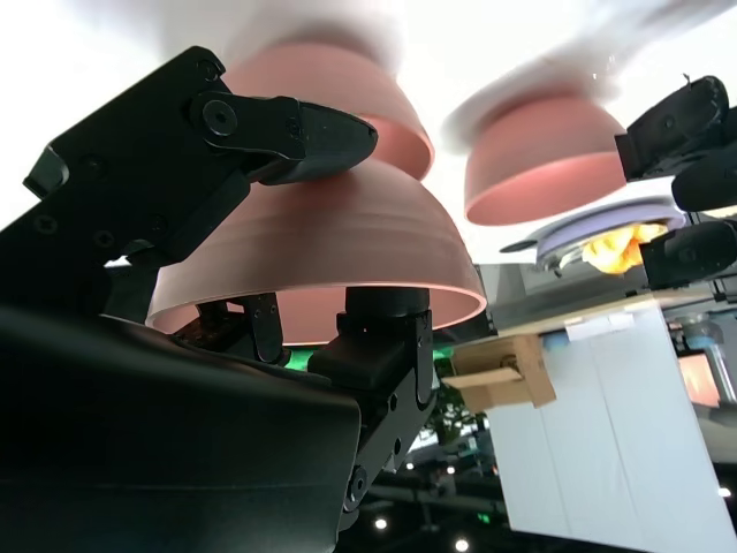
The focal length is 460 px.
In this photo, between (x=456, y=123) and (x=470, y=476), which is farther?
(x=470, y=476)

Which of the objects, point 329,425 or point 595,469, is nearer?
point 329,425

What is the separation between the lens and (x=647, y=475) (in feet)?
5.659

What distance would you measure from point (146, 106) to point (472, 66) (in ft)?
0.708

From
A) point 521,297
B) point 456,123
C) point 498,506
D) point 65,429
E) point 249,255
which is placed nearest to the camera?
point 65,429

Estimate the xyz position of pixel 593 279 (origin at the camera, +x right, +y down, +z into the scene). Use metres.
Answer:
(0.764, -0.001, 1.555)

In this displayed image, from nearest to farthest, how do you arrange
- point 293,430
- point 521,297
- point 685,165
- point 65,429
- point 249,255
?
1. point 65,429
2. point 293,430
3. point 249,255
4. point 685,165
5. point 521,297

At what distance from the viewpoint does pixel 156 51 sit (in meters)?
0.211

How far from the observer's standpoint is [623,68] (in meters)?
0.276

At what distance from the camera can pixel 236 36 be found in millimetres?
211

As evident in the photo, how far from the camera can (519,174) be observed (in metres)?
0.248

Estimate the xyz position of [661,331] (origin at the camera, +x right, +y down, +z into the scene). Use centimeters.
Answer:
(105.0, 18.7, 163.0)

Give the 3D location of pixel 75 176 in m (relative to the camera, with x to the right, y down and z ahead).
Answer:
(-0.045, -0.016, 0.068)

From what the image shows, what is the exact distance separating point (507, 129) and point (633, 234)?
1.243 feet

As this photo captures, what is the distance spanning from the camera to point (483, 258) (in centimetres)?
67.3

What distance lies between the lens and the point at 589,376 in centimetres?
183.5

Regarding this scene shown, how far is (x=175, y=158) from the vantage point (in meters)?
0.078

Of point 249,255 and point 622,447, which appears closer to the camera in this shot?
point 249,255

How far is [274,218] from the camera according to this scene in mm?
119

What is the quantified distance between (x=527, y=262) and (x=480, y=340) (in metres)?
0.372

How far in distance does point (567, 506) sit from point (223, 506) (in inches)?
90.53

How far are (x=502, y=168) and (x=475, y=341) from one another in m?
0.837

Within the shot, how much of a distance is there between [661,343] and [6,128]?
190.0 centimetres
